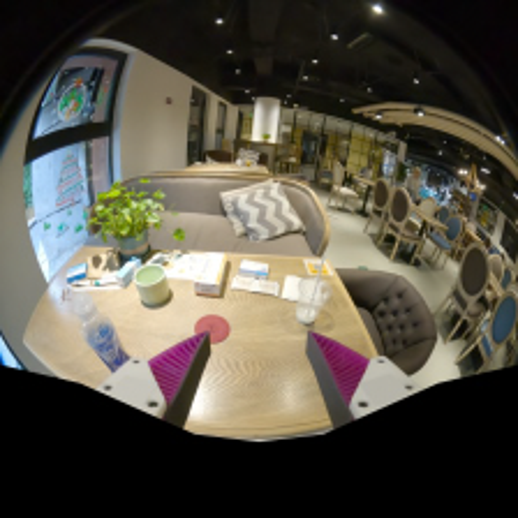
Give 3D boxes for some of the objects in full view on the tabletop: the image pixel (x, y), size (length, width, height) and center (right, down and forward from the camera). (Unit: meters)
clear drinking glass: [313, 292]; [0.079, 0.069, 0.106]; [0.135, 0.116, 0.523] m

